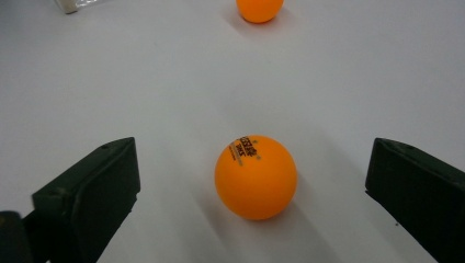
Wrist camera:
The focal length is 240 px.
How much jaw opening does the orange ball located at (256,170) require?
37 mm.
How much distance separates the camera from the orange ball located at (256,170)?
98 mm.
